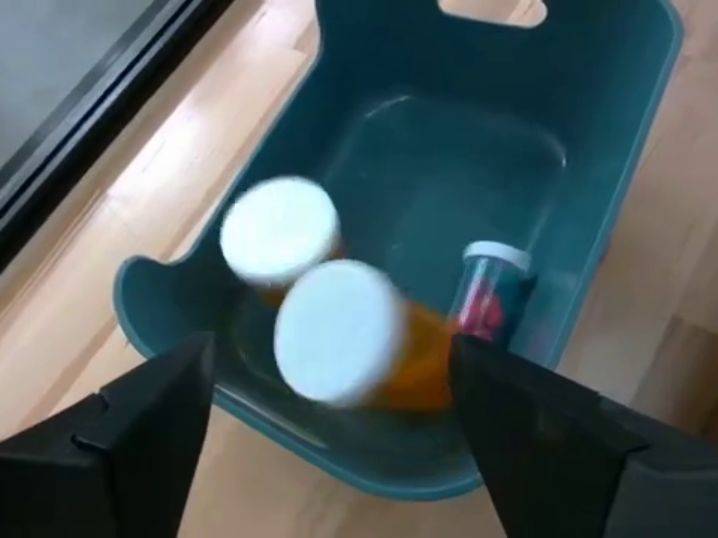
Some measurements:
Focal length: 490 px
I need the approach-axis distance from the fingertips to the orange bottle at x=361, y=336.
2.8 cm.
